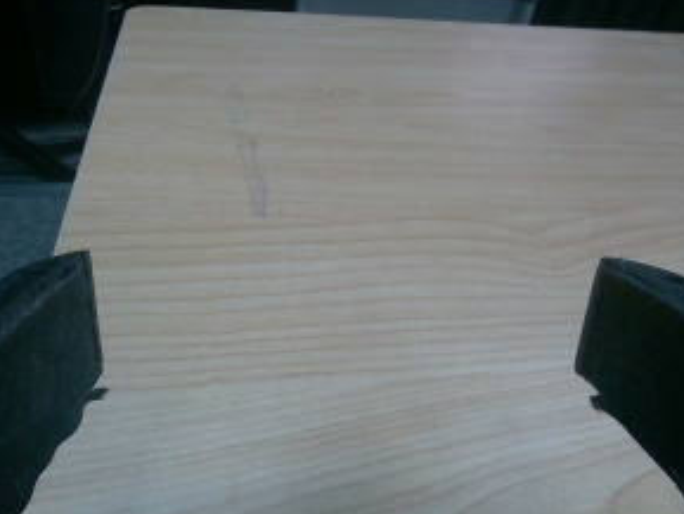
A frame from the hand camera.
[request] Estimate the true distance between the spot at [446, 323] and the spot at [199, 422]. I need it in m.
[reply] ~0.113 m
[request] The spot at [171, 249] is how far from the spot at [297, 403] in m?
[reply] ~0.101 m
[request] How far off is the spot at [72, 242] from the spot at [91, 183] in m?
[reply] ~0.051 m
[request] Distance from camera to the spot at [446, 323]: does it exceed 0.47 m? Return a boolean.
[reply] false
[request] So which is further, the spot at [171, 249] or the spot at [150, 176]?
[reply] the spot at [150, 176]
